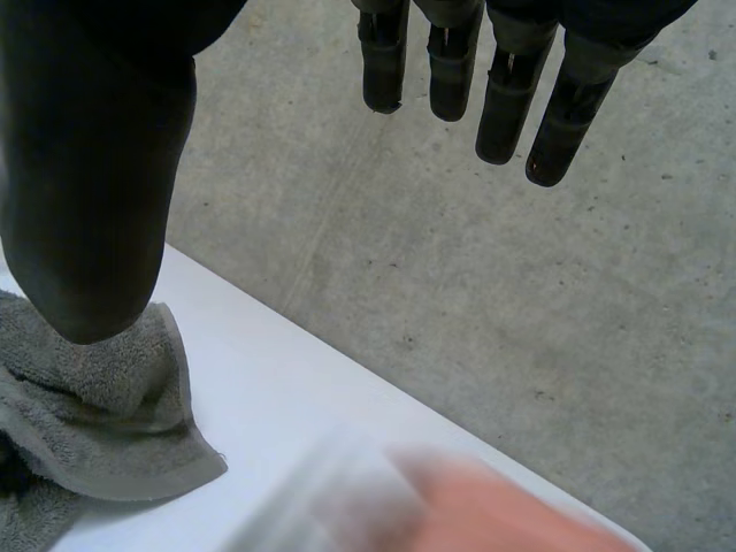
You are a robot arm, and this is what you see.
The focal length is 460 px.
Measured in 3D, the distance from the surface at (524, 130) to the surface at (212, 144) is fifty-one centimetres.
Seen from the camera, the surface at (212, 144) lies at a depth of seventy-eight centimetres.
The depth at the surface at (252, 266) is seventy-seven centimetres.
The surface at (638, 292) and the surface at (252, 266) sit about fifty-nine centimetres from each other.
Between the surface at (267, 212) and the surface at (644, 202), the distance is fifty-six centimetres.
The surface at (524, 130) has a depth from the camera of sixty-three centimetres.
Of the surface at (267, 212) and the surface at (644, 202), the more remote from the camera is the surface at (267, 212).
